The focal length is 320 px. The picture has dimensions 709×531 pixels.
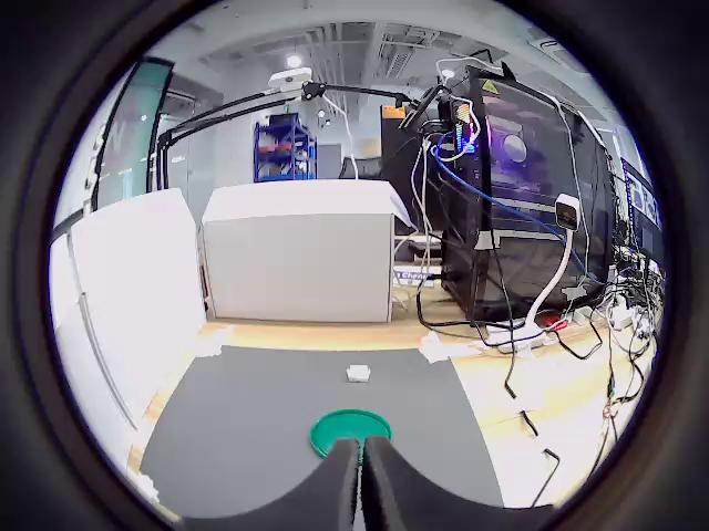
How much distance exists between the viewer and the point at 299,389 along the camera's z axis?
370 mm

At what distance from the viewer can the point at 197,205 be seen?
3759mm

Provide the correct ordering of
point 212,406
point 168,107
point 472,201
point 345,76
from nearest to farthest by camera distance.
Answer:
point 212,406 < point 472,201 < point 168,107 < point 345,76

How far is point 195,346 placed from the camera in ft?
1.467

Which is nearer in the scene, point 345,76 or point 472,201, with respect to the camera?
point 472,201

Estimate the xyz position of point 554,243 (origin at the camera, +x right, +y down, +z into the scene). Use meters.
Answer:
(0.386, -0.060, 0.486)

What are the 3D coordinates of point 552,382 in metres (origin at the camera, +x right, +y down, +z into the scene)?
(0.283, 0.158, 0.329)

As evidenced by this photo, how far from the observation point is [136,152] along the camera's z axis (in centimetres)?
191.3

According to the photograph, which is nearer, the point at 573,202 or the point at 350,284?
the point at 573,202

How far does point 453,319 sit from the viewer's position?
556mm

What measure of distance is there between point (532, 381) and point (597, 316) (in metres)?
0.355

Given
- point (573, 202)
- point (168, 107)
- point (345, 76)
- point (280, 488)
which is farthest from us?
point (345, 76)

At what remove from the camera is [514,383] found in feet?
1.148

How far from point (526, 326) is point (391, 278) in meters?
0.258

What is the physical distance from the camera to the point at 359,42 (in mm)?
2821

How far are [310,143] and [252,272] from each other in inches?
164.74

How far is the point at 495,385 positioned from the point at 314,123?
5.199 metres

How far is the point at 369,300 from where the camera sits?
544 mm

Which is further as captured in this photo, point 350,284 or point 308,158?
point 308,158

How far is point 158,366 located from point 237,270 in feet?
0.808

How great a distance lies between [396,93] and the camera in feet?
1.566

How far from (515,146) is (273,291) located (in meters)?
0.505

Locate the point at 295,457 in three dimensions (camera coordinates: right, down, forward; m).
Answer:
(-0.063, 0.186, 0.254)
